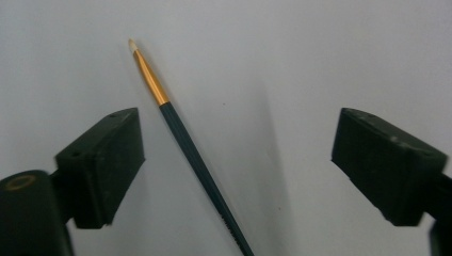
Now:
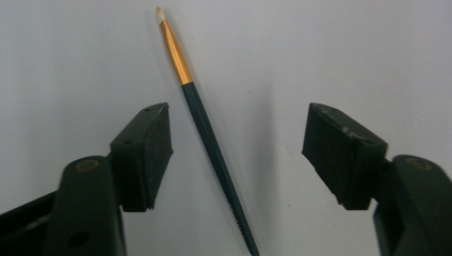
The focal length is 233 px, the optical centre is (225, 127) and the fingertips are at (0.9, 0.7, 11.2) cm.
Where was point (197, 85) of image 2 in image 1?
[174, 105]
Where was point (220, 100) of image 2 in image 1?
[198, 115]
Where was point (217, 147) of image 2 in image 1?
[200, 160]
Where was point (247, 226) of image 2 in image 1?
[243, 239]
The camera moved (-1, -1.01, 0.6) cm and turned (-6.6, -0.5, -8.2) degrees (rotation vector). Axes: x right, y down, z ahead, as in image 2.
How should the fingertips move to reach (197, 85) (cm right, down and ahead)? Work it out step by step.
Same point in image 1: (174, 105)
Lens distortion: small
With the camera's turn undone = (174, 105) rotated by (6.6, 0.5, 8.2) degrees = (181, 71)
Shift in x = 181 - 197 = -16 px
Pixels from centre = 181 - 225 = -44 px
Depth = (focal length · move right - pixels from centre · move ahead) / shift = (233 · (-1) - (-44) · 0.6) / (-16) = (-233 - (-26.4)) / (-16) = -206.6 / (-16) = 12.9 cm
Right of the camera = (x - centre x) · depth / focal length = (197 - 225) · 12.9 / 233 = -1.6 cm
Down from the camera = (y - centre y) · depth / focal length = (85 - 127) · 12.9 / 233 = -2.3 cm
Offset = (right, down, depth) - fingertips = (-1.6, -2.3, 12.9) - (0.9, 0.7, 11.2) = (-2.5, -3.0, 1.7) cm
Between the fingers? no
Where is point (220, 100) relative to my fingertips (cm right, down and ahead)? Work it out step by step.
Same point in image 1: (198, 115)
Lens distortion: small
With the camera's turn undone = (198, 115) rotated by (6.6, 0.5, 8.2) degrees = (204, 84)
Shift in x = 204 - 220 = -16 px
Pixels from centre = 204 - 225 = -21 px
Depth = (focal length · move right - pixels from centre · move ahead) / shift = (233 · (-1) - (-21) · 0.6) / (-16) = (-233 - (-12.6)) / (-16) = -220.4 / (-16) = 13.8 cm
Right of the camera = (x - centre x) · depth / focal length = (220 - 225) · 13.8 / 233 = -0.3 cm
Down from the camera = (y - centre y) · depth / focal length = (100 - 127) · 13.8 / 233 = -1.6 cm
Offset = (right, down, depth) - fingertips = (-0.3, -1.6, 13.8) - (0.9, 0.7, 11.2) = (-1.2, -2.3, 2.6) cm
Between the fingers? no
